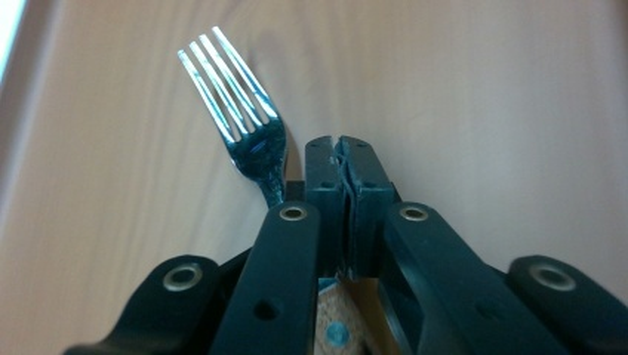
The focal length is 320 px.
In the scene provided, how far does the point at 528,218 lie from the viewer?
95 mm

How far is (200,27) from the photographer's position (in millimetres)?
147

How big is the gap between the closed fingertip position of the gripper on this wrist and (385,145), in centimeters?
2.1

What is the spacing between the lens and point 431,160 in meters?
0.11

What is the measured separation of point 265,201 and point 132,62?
0.11 m

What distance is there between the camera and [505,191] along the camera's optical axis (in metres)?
0.10

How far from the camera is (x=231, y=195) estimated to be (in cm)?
12.3

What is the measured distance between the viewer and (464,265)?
0.198 feet

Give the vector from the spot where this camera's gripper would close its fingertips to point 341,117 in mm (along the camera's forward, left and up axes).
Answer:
(10, -5, 17)

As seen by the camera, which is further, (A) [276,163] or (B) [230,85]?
(B) [230,85]

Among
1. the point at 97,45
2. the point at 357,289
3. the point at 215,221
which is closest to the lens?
the point at 357,289

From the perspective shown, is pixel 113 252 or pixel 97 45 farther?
pixel 97 45

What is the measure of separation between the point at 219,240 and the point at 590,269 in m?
0.12

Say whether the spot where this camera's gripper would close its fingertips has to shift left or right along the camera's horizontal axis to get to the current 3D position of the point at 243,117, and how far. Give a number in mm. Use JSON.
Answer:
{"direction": "left", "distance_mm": 30}

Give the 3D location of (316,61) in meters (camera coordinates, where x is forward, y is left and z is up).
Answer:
(0.126, -0.001, 0.046)

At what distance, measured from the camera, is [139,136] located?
14.2 cm

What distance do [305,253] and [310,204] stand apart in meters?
0.02

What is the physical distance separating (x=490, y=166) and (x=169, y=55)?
142 millimetres

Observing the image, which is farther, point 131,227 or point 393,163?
point 131,227

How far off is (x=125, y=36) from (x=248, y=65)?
0.08 m

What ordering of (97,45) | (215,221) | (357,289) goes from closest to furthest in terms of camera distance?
(357,289) < (215,221) < (97,45)

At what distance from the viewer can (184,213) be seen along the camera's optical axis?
4.99 inches

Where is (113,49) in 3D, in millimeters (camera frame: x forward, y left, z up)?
(160, 101, 65)

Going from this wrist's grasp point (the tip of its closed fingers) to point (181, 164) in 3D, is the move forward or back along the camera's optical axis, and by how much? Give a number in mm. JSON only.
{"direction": "forward", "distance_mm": 25}

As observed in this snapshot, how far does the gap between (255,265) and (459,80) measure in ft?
0.30

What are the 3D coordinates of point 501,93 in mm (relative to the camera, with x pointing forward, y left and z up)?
(105, -61, 28)

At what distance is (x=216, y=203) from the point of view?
124mm
